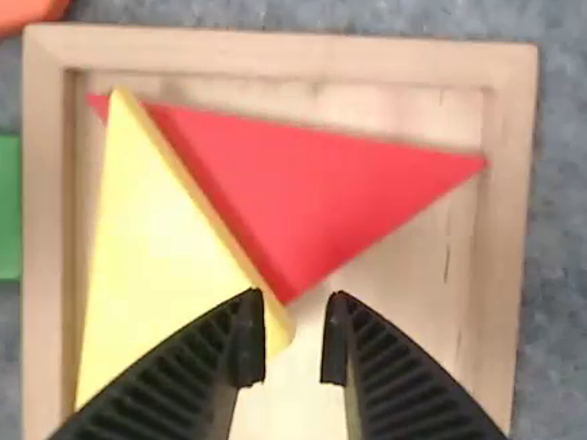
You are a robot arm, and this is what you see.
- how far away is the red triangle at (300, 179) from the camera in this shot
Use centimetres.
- 14.5 centimetres
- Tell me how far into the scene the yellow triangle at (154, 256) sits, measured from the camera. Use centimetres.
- 14.4 centimetres
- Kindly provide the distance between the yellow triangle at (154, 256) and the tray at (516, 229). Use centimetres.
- 8.7 centimetres
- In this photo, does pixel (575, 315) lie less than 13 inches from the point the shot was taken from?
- Yes
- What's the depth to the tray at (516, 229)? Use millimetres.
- 145 millimetres
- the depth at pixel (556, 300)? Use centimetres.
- 15.5 centimetres
